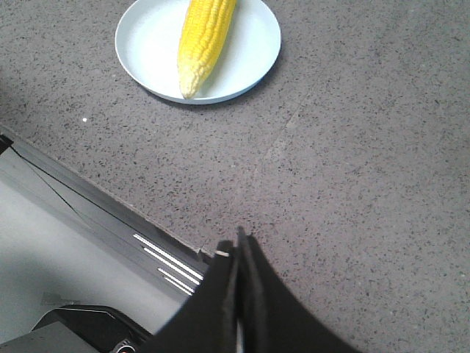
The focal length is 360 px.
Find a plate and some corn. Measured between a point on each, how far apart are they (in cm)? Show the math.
Plate: pixel (150, 25), depth ≈ 43.4 cm
Corn: pixel (208, 20), depth ≈ 37.5 cm
Offset in the image plane ≈ 7.4 cm
Depth offset = 43.4 - 37.5 = 5.9 cm
Total distance = sqrt(offset in the image plane^2 + depth offset^2) = sqrt(7.4^2 + 5.9^2) = 9.5 cm
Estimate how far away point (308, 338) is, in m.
0.064
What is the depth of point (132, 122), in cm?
37.3
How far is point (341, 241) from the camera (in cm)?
31.9
